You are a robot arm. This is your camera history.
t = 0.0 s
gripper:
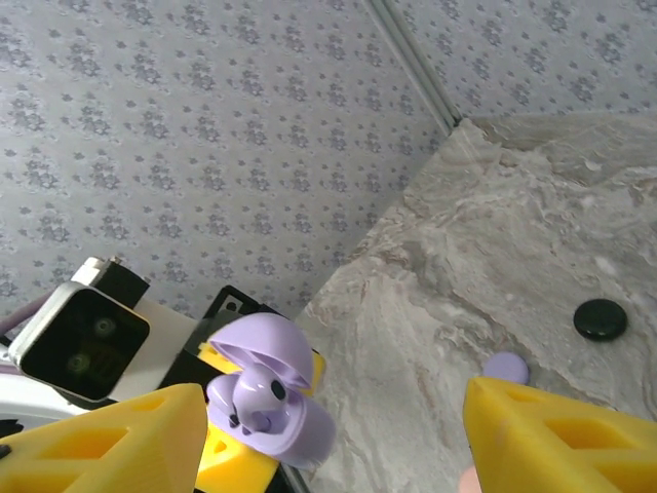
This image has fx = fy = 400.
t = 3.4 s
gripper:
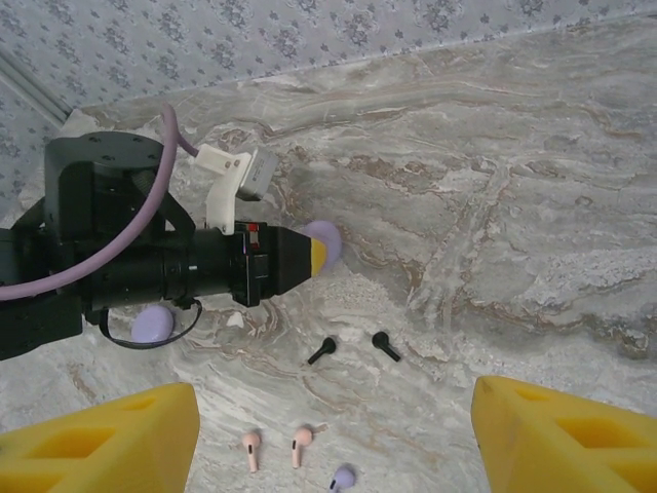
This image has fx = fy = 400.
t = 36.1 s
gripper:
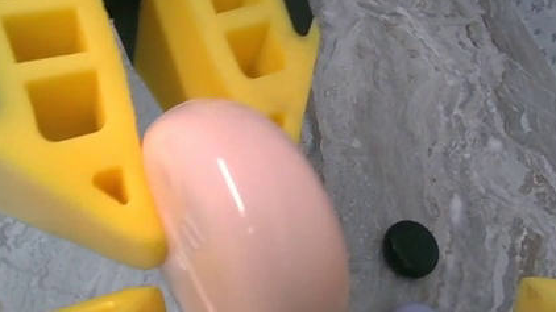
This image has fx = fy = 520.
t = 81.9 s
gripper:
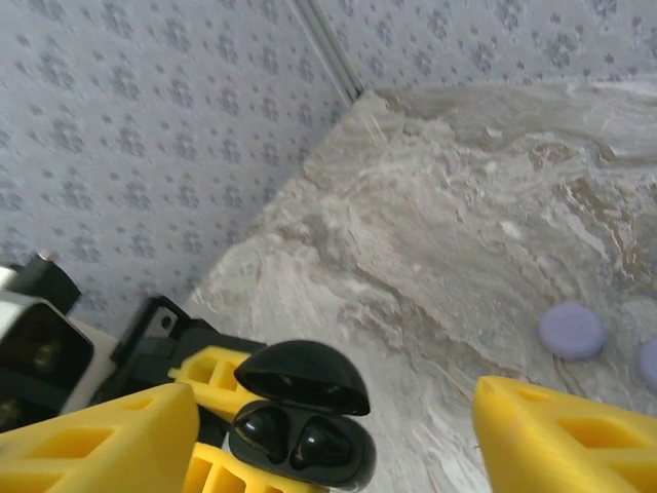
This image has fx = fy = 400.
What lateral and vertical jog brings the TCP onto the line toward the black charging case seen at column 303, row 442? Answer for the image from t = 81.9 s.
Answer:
That's 0.9 centimetres to the left and 2.9 centimetres down.
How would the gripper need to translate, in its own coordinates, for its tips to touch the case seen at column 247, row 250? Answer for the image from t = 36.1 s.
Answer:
Estimate: 1.3 centimetres to the left, 2.6 centimetres up and 1.5 centimetres back.
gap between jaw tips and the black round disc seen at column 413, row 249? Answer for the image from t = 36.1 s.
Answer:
That's about 34.7 centimetres.
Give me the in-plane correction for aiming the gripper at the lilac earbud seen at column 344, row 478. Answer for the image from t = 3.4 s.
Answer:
I'd say 1.0 centimetres to the right and 24.5 centimetres down.
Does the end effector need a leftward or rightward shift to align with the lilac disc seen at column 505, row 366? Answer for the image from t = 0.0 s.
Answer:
Right, no doubt.
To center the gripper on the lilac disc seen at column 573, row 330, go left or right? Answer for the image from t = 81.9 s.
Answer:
Easy: right.
